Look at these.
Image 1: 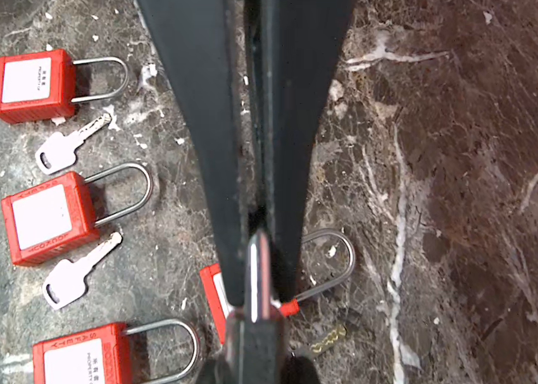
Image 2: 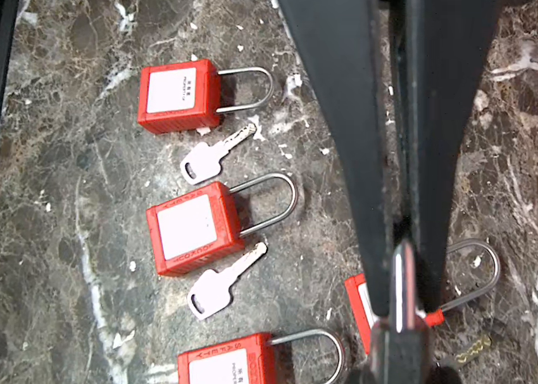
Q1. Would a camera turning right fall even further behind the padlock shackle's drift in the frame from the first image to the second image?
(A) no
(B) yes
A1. (A)

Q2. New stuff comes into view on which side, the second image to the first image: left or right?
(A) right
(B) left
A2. (A)

